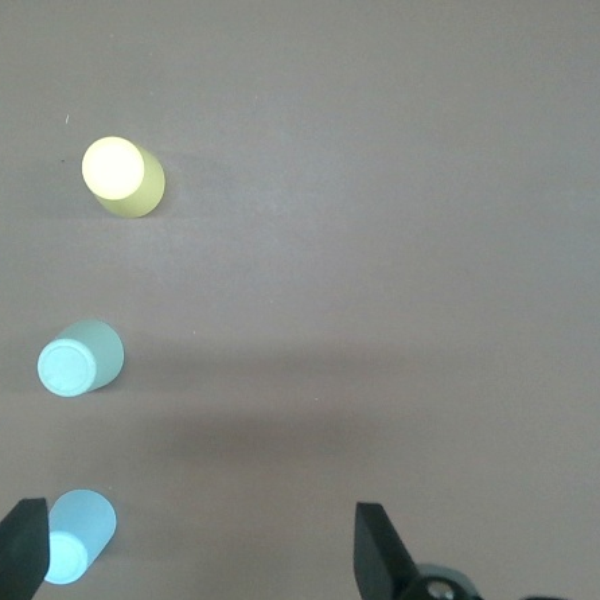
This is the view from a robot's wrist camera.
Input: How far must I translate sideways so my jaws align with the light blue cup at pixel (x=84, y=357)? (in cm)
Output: 13.4 centimeters left
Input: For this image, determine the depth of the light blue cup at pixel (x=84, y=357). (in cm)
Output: ~48.9 centimeters
